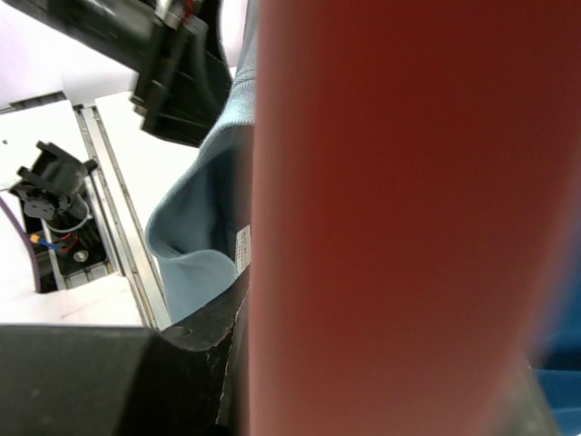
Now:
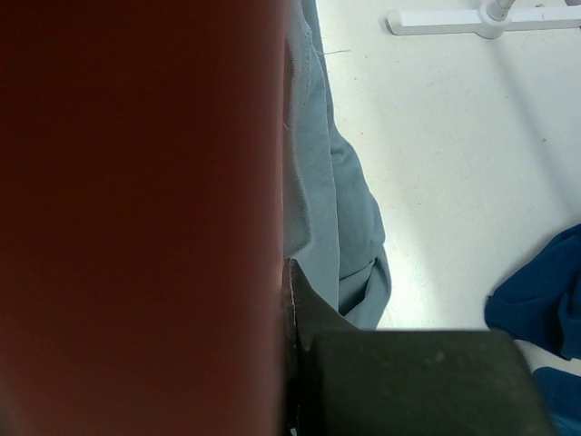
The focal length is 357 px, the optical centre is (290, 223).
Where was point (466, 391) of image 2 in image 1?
on the gripper
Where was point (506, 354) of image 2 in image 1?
on the gripper
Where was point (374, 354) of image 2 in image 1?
on the gripper
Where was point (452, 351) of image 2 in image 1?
on the gripper
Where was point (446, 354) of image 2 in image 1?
on the gripper
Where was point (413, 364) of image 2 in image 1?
on the gripper
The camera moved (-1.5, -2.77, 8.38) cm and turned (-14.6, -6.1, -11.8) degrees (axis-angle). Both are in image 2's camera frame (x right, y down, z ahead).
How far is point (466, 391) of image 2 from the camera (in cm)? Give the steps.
In image 1: it moves with the camera, so can't triangulate
Depth ≈ 3.0 cm
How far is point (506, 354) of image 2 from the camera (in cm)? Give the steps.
In image 1: it moves with the camera, so can't triangulate
Depth ≈ 3.2 cm
